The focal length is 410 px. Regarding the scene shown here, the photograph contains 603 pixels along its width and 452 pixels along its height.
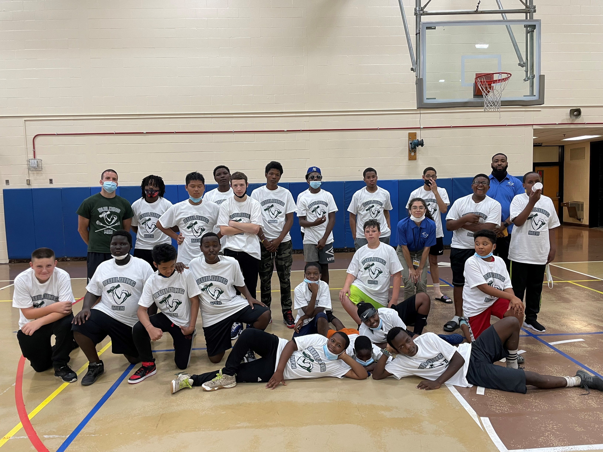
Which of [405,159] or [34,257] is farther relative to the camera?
[405,159]

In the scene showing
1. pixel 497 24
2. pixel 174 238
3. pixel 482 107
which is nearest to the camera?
pixel 174 238

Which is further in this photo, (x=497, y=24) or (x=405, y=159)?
(x=405, y=159)

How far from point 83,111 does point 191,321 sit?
844cm

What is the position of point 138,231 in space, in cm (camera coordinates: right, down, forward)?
(-200, 7, 499)

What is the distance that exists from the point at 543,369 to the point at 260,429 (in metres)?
2.64

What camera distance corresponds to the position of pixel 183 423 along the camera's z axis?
293cm

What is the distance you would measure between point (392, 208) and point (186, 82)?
21.9 ft

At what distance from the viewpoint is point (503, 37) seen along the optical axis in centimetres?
720

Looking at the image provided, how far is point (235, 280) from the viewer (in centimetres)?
407

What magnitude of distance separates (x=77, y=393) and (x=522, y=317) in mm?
4100

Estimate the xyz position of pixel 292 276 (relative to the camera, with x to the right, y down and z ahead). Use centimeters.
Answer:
(-19, 101, 808)

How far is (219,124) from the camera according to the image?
1027 centimetres

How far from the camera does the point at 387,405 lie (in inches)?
123

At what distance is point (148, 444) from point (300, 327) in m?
1.87

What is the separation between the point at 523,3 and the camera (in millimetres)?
8023

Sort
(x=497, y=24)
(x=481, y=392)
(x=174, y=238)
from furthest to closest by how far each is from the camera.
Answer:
1. (x=497, y=24)
2. (x=174, y=238)
3. (x=481, y=392)

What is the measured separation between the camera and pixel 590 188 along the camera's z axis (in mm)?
14594

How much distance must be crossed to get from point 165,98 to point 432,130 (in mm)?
6843

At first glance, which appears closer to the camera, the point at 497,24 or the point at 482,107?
the point at 497,24

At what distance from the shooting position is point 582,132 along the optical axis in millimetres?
11625

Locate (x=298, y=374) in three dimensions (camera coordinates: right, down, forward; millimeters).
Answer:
(-27, 1310, 3568)

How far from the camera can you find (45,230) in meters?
10.1
